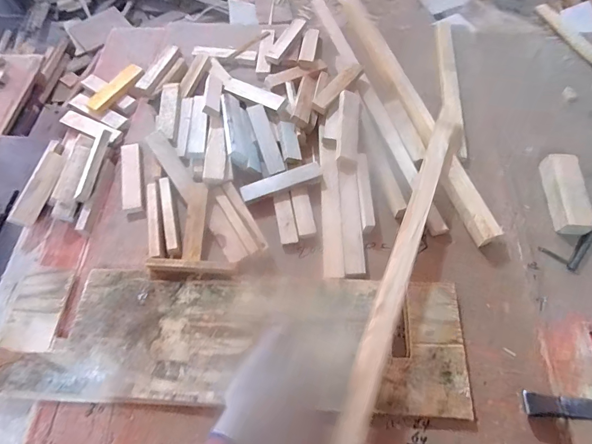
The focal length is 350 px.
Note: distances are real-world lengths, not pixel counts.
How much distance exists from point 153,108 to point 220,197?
298mm

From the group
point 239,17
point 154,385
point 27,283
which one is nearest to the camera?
point 154,385

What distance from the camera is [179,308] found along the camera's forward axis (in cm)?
59.5

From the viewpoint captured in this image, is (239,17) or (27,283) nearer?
(27,283)

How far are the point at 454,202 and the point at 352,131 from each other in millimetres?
243

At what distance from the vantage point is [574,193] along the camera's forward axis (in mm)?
644

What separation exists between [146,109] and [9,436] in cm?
64.5

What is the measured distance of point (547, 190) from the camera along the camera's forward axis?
67.8 cm

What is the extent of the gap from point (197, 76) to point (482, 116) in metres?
0.64

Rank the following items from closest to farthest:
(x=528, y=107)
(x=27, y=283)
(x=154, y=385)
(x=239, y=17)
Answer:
(x=154, y=385) < (x=27, y=283) < (x=528, y=107) < (x=239, y=17)

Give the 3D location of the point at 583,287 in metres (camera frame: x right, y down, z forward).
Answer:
(0.496, 0.114, 0.605)

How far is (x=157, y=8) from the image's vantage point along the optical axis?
85.35 inches

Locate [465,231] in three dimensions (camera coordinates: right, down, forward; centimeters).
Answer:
(30.6, 1.7, 63.6)

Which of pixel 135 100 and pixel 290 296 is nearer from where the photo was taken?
pixel 290 296

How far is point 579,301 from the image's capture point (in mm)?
596

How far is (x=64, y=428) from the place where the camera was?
0.54 metres

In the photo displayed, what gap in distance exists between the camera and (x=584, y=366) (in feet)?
1.80

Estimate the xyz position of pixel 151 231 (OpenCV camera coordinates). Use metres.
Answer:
(-0.259, 0.018, 0.633)

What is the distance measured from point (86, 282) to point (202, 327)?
9.07 inches

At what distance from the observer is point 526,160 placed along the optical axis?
0.71 m

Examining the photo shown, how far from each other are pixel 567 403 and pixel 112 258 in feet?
2.51

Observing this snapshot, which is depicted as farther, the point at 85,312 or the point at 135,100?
the point at 135,100

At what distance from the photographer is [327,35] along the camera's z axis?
0.90m
